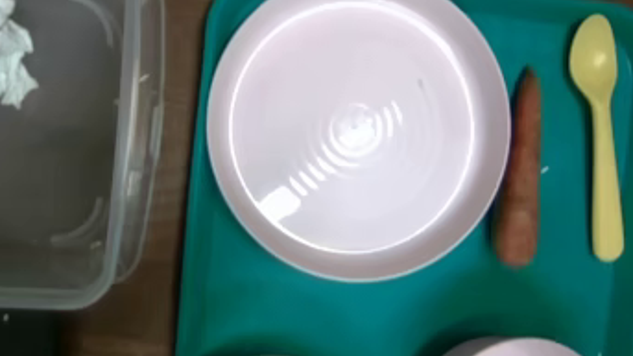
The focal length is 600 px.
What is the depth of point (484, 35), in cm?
38.6
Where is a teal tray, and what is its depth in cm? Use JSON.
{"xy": [377, 331], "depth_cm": 38.7}
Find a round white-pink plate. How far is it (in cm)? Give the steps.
Position in the image: (360, 104)
Opposite edges: (250, 17), (467, 233)
Size in the image = √((467 - 250)² + (233 - 17)²) = 306 px
Actual size ≈ 18.8 cm
Depth = focal length × actual size / size in the image = 600 × 18.8 / 306 = 36.9 cm
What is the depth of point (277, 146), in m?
0.367
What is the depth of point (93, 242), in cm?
35.9
